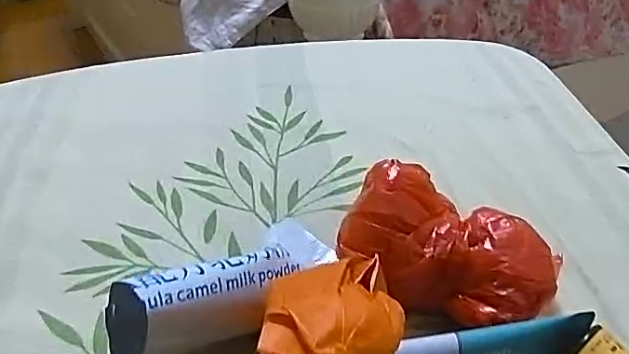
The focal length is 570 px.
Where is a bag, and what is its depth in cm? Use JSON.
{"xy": [483, 270], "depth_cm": 17.3}
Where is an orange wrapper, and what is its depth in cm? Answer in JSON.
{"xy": [332, 325], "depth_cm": 12.7}
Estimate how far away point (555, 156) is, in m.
0.27
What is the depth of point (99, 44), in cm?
180.1
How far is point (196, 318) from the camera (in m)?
0.15
